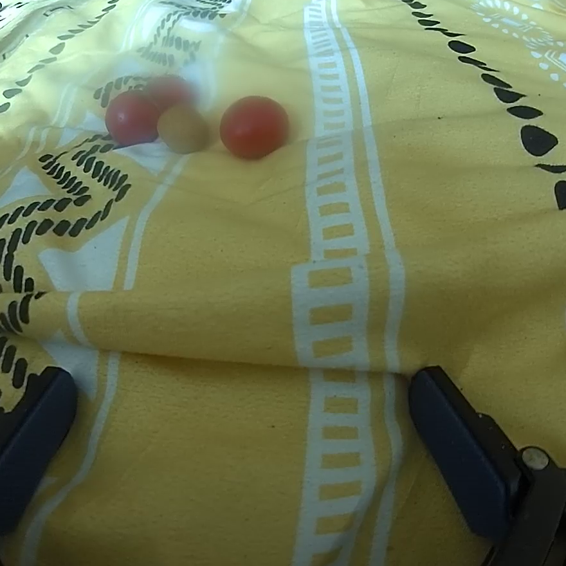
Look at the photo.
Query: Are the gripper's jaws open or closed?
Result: Open
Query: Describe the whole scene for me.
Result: A gripper with two dark jaws is over a wrinkled yellow cloth printed with white and black patterns. Further ahead on the cloth are a few small round objects, mostly red with one brownish-yellow. Part of the view toward the upper left looks hazy.
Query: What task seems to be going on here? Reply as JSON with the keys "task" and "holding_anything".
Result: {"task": "approaching small round objects on a patterned cloth, possibly to pick one up", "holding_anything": false}
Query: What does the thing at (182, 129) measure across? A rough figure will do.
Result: Probably around 1 inch.
